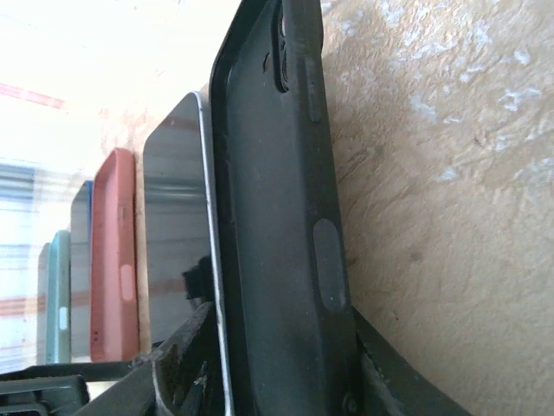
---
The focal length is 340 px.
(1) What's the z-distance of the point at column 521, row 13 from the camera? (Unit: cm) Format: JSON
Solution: {"estimate_cm": 7.3}
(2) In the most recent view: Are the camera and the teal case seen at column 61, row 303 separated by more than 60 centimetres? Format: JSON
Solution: {"estimate": false}
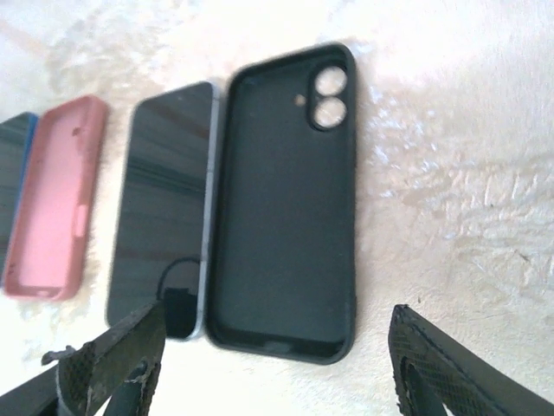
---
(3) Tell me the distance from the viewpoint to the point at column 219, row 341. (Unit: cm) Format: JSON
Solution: {"estimate_cm": 16.4}
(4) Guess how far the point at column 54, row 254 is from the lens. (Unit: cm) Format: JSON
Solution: {"estimate_cm": 23.9}
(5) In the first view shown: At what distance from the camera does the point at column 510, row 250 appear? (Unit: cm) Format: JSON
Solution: {"estimate_cm": 7.0}
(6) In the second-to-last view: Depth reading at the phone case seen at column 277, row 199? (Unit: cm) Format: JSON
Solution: {"estimate_cm": 10.1}
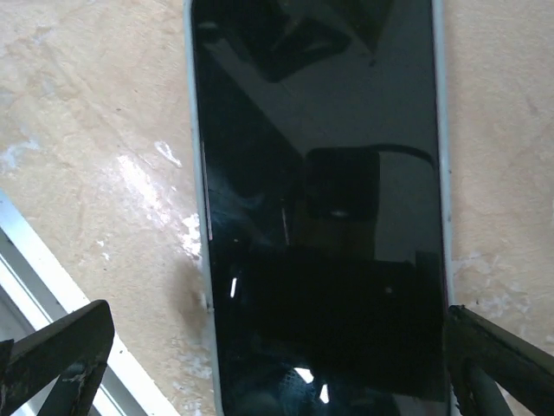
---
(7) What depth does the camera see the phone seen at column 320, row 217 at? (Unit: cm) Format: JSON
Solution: {"estimate_cm": 10.4}
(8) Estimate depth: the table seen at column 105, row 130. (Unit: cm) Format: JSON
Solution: {"estimate_cm": 12.0}
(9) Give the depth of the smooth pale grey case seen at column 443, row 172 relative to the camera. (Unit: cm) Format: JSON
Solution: {"estimate_cm": 10.1}
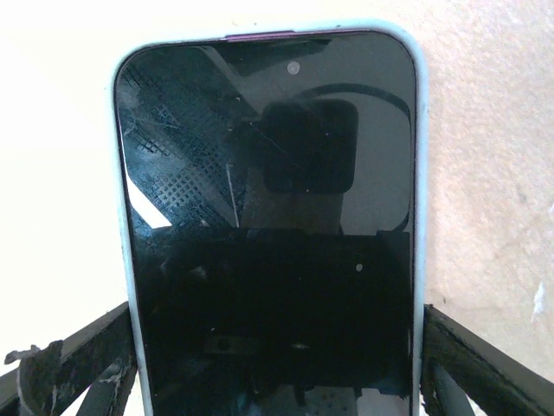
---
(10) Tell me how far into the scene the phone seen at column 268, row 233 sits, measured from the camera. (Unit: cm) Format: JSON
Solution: {"estimate_cm": 8.3}
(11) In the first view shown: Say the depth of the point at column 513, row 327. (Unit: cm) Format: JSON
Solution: {"estimate_cm": 6.9}
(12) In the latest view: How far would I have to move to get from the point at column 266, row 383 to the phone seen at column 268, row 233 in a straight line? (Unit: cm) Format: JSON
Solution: {"estimate_cm": 4.0}
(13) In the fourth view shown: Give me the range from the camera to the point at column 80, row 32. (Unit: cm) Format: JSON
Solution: {"estimate_cm": 8.3}
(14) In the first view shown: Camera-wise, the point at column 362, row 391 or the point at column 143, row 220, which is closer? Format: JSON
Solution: {"estimate": "point at column 362, row 391"}
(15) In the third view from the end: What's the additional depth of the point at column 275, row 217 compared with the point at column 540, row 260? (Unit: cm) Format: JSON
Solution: {"estimate_cm": 4.6}
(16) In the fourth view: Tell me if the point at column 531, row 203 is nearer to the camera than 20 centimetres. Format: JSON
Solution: {"estimate": true}
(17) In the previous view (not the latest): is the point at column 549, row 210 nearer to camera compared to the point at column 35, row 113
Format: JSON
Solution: {"estimate": true}
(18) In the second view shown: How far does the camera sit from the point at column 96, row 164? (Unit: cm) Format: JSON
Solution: {"estimate_cm": 24.5}
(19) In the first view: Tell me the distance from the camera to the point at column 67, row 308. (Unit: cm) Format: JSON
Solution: {"estimate_cm": 34.8}
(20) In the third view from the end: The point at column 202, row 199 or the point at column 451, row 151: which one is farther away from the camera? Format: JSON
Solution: {"estimate": "point at column 202, row 199"}
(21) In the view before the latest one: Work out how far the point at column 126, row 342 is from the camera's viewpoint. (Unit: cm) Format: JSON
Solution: {"estimate_cm": 12.2}
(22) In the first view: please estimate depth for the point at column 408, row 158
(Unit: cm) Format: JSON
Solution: {"estimate_cm": 8.9}
